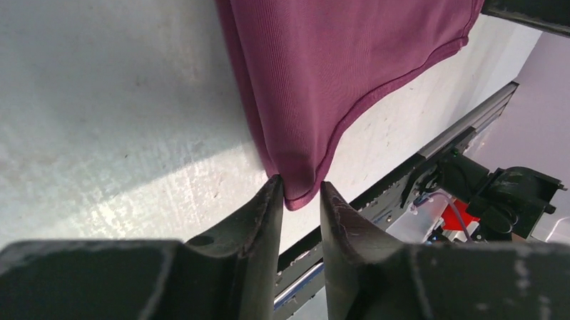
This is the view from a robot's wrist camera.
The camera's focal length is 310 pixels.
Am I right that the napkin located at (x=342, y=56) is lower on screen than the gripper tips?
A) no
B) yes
A) no
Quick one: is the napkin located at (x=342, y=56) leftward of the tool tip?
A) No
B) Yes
A) No
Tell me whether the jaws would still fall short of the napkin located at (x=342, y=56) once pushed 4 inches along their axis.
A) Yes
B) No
B) No
